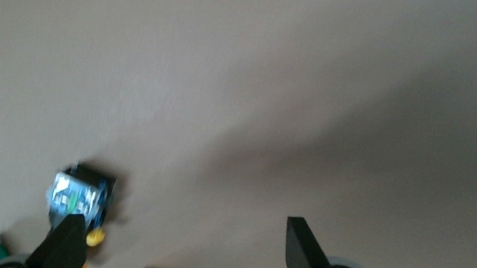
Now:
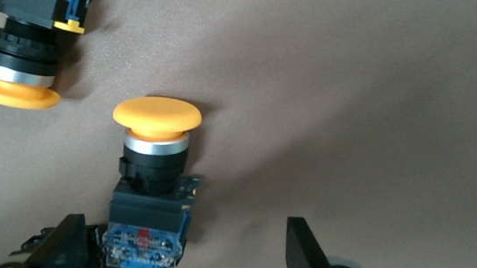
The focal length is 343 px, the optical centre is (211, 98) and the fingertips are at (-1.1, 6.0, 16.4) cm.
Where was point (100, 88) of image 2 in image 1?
[115, 261]
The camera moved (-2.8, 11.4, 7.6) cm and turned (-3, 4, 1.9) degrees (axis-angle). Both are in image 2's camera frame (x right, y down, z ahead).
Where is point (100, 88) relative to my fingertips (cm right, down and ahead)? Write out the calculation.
Match in image 1: (115, 261)
Lens distortion: small
Without the rotation = (115, 261) rotated by (3, -4, -1.9) degrees = (96, 246)
Shift in y = 246 − 88 = 158 px
Pixels from centre = 246 − 98 = 148 px
Depth = (focal length × move down − pixels from centre × move ahead) / shift = (343 × 11.4 − 148 × 7.6) / 158 = (3910.2 − 1124.8) / 158 = 2785.4 / 158 = 17.6 cm
Right of the camera = (x − centre x) × depth / focal length = (100 − 211) × 17.6 / 343 = -5.7 cm
Down from the camera = (y − centre y) × depth / focal length = (88 − 98) × 17.6 / 343 = -0.5 cm
Offset = (right, down, depth) − fingertips = (-5.7, -0.5, 17.6) − (-1.1, 6.0, 16.4) = (-4.6, -6.5, 1.2) cm
Between the fingers? no
